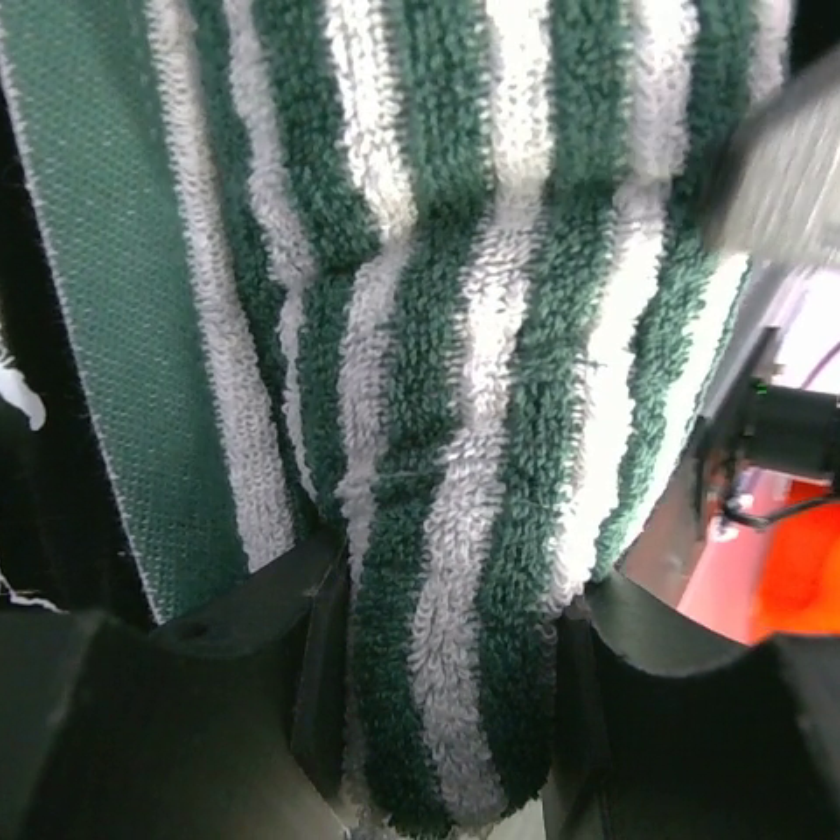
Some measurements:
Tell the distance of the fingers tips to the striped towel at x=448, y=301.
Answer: Around 0.073 meters.
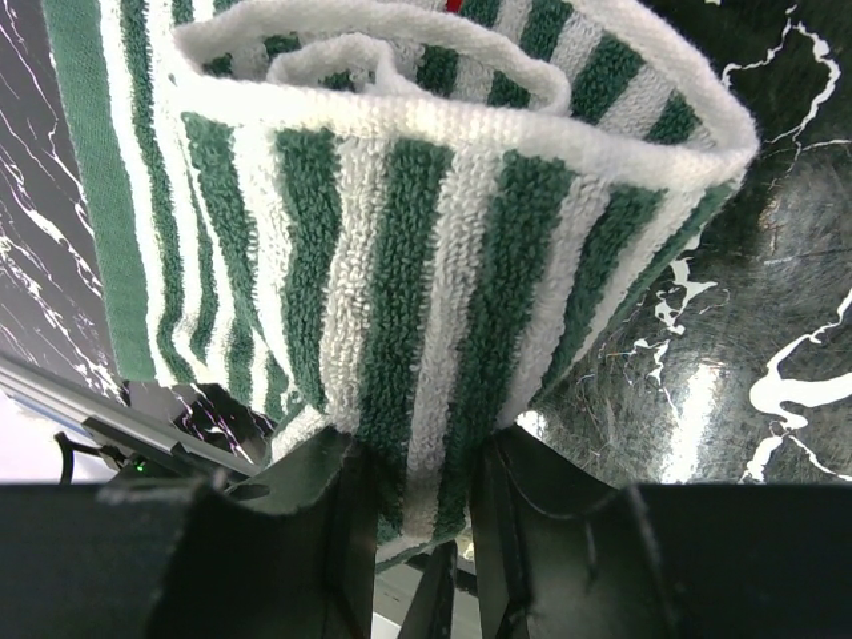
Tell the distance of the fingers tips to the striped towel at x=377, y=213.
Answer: Around 0.079 meters.
